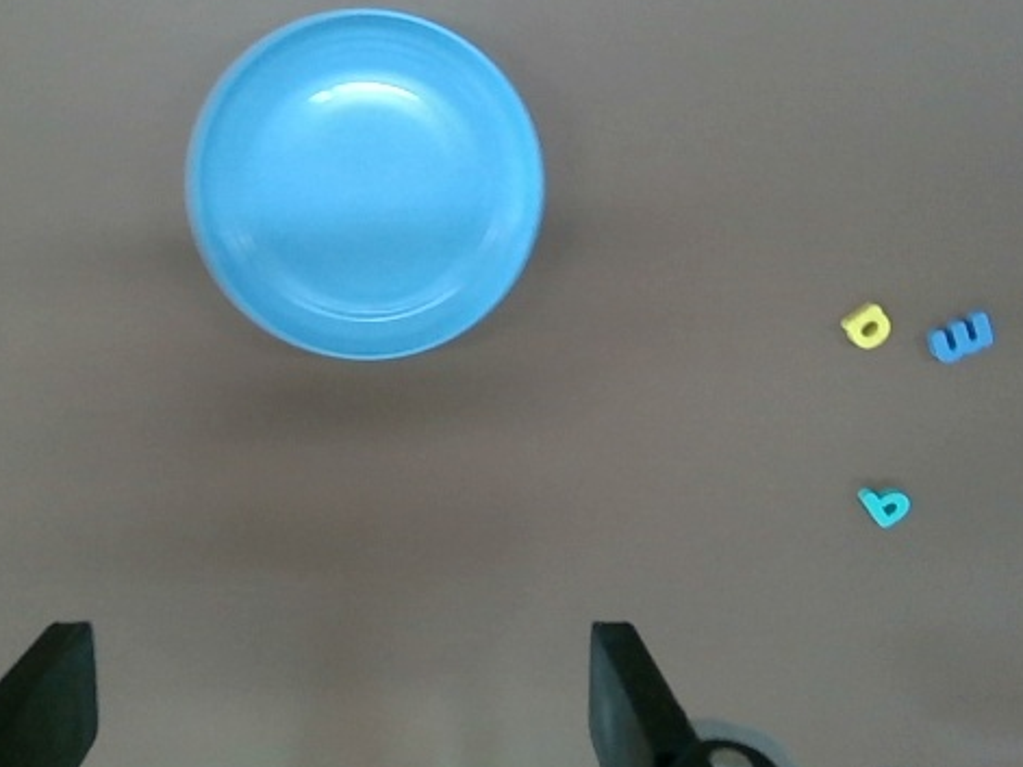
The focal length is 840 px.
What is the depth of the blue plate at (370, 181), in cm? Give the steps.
Real size ≈ 19.8 cm
Edges: (240, 59), (490, 310)
Apparent size = √((490 - 240)² + (310 - 59)²) = 354 px
Distance = focal length · real size / apparent size = 840 · 19.8 / 354 = 47.0 cm
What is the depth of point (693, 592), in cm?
58.7
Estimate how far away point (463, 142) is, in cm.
48.5
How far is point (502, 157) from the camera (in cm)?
48.4
